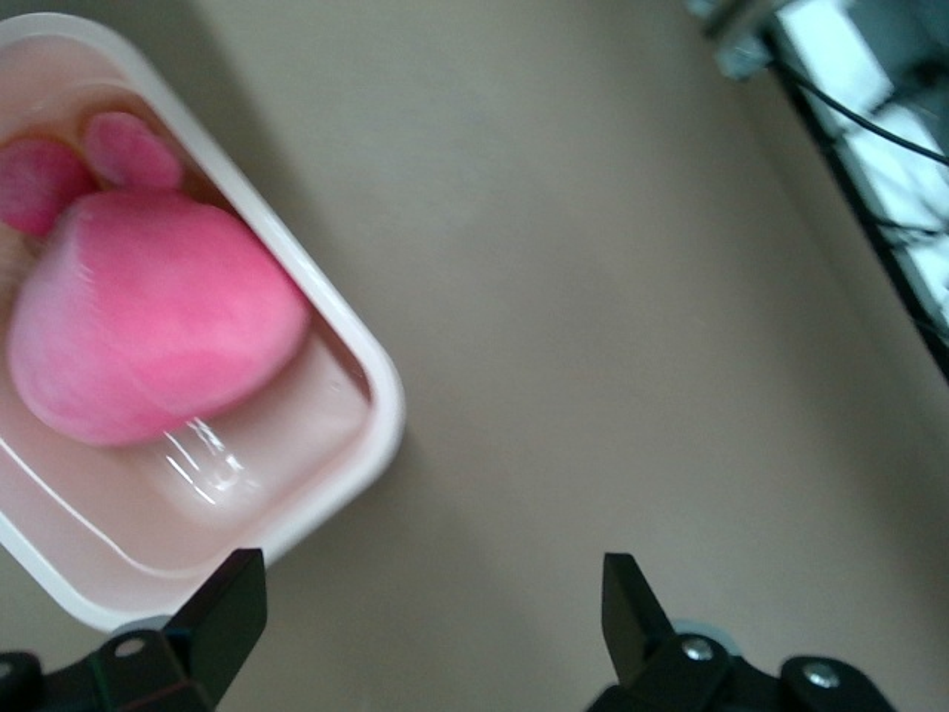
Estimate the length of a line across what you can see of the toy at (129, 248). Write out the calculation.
Real size ~ 20.7 cm
Endpoints: (89, 121), (184, 423)
Apparent size = sqrt((184 - 89)**2 + (423 - 121)**2) = 317 px
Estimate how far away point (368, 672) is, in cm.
48.4
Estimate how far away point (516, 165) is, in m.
0.478
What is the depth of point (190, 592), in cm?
34.7
